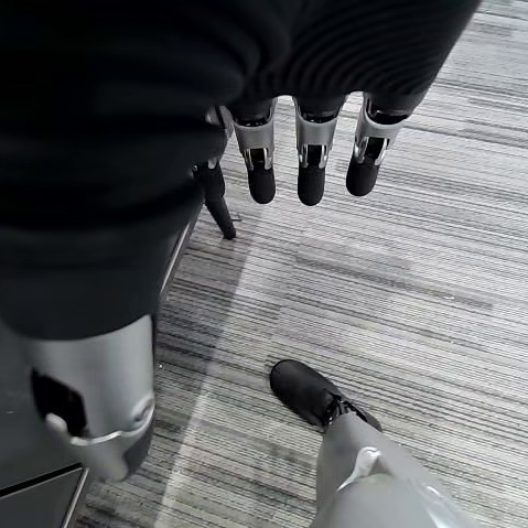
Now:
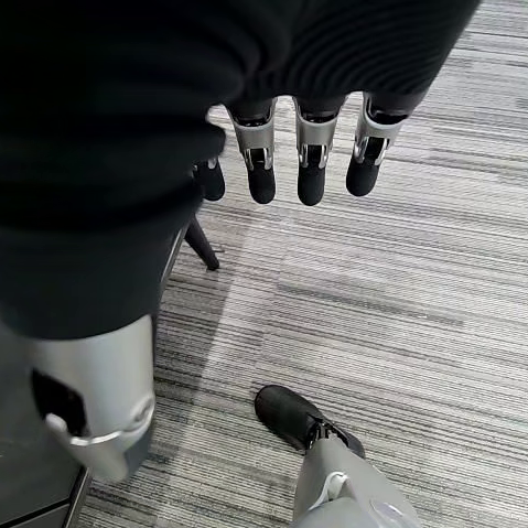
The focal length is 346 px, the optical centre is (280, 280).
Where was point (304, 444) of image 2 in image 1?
[321, 420]
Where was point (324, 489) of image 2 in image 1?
[356, 465]
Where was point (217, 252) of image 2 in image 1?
[234, 221]
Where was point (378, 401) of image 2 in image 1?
[398, 382]
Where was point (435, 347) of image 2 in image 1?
[461, 330]
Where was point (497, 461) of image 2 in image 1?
[521, 449]
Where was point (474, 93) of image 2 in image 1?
[515, 64]
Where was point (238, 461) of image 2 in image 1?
[251, 433]
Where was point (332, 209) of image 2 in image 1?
hidden
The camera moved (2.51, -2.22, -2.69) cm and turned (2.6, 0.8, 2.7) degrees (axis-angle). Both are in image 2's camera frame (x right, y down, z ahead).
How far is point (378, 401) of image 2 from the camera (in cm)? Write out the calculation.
Same point in image 1: (398, 382)
Lens distortion: small
With the camera's turn undone = (398, 382) rotated by (-2.6, -0.8, -2.7) degrees = (399, 393)
Parallax in x = 399 − 378 = 21 px
Pixels from centre = 399 − 280 = 119 px
Depth = (focal length × move right − pixels from centre × move ahead) ÷ parallax = (346 × 2.51 − 119 × (-2.69)) ÷ 21 = (868.46 − (-320.11)) ÷ 21 = 1188.57 ÷ 21 = 56.6 cm
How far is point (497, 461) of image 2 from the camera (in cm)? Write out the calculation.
Same point in image 1: (521, 449)
Lens distortion: small
With the camera's turn undone = (521, 449) rotated by (-2.6, -0.8, -2.7) degrees = (527, 455)
Parallax in x = 527 − 497 = 30 px
Pixels from centre = 527 − 280 = 247 px
Depth = (focal length × move right − pixels from centre × move ahead) ÷ parallax = (346 × 2.51 − 247 × (-2.69)) ÷ 30 = (868.46 − (-664.43)) ÷ 30 = 1532.89 ÷ 30 = 51.1 cm
